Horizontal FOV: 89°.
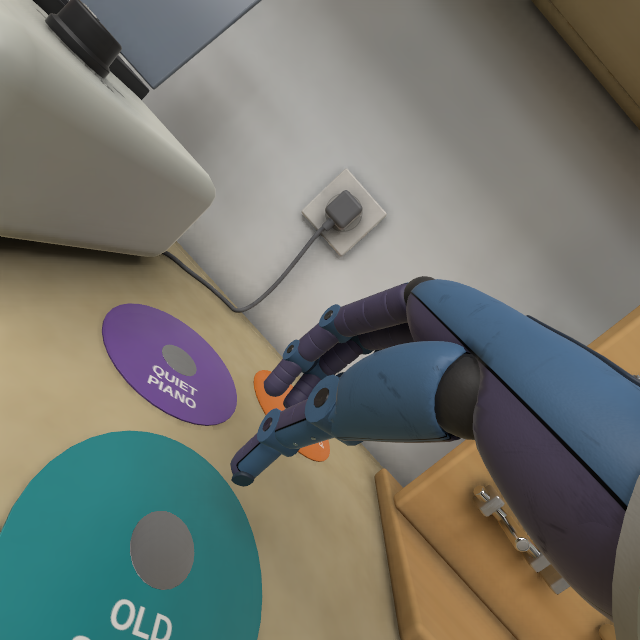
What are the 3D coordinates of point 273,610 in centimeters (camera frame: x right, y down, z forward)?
(-2.4, 14.8, 16.5)

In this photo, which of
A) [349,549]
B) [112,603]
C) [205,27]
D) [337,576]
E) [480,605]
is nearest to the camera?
[112,603]

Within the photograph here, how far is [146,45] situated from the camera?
30.6cm

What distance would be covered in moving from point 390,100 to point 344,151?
0.09 metres

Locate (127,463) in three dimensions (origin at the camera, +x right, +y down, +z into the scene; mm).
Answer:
(-93, 69, 157)

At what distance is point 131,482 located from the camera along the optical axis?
15.2 cm

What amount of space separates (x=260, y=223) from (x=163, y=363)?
0.28 m

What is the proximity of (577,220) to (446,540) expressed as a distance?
42.6 cm

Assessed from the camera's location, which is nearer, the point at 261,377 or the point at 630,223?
the point at 261,377

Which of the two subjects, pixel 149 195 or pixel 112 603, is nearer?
pixel 112 603

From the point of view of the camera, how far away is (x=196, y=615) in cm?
13.3

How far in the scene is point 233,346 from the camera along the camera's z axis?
14.22 inches

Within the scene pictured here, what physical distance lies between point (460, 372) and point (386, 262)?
0.39 metres

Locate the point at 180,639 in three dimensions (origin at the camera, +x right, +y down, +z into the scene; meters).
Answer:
(-0.053, 0.121, 0.123)

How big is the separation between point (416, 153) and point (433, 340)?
1.359 feet

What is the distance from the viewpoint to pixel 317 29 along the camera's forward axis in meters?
0.43

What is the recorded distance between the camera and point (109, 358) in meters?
0.20

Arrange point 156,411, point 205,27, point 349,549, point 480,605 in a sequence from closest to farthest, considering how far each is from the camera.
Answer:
point 156,411 < point 349,549 < point 205,27 < point 480,605

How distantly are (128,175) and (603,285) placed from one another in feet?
1.81

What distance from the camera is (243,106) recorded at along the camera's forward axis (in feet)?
1.46

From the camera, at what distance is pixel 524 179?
1.405 ft

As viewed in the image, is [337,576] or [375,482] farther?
[375,482]

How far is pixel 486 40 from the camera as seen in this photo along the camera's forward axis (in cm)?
41.4
